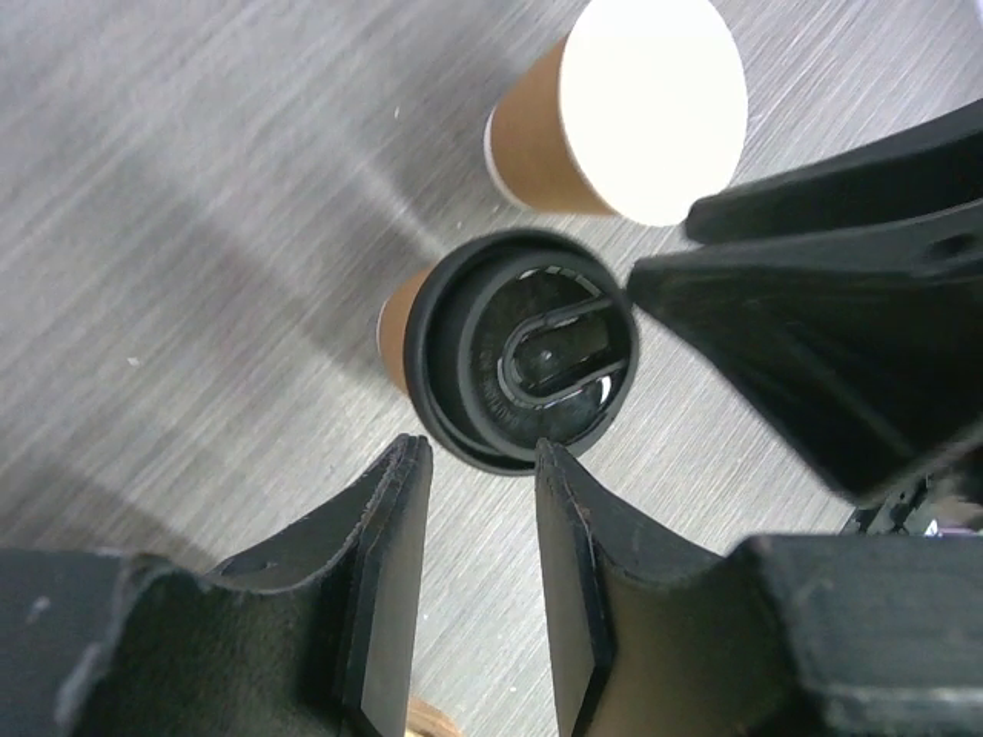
Using the cup as the anchor, which vertical direction in the image is the black lid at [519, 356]? Answer up or down.

down

which way should the gripper go, right or left, to give the cup more room?

left

Is rightward gripper motion going to take it away from the black lid? Write 1 for yes and 0 for no.

0

